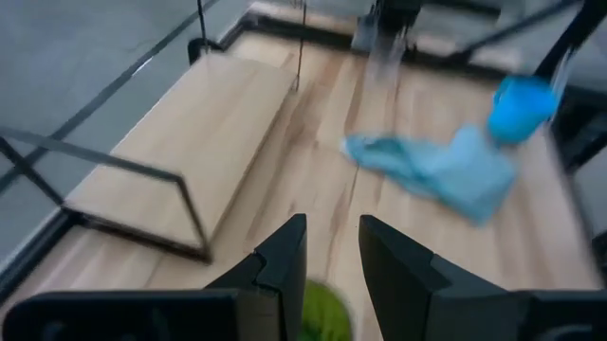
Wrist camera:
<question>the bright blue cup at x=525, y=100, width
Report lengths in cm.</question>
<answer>About 14.1 cm, judging by the image.</answer>
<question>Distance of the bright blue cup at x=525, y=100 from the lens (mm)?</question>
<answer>It's roughly 615 mm from the lens.</answer>
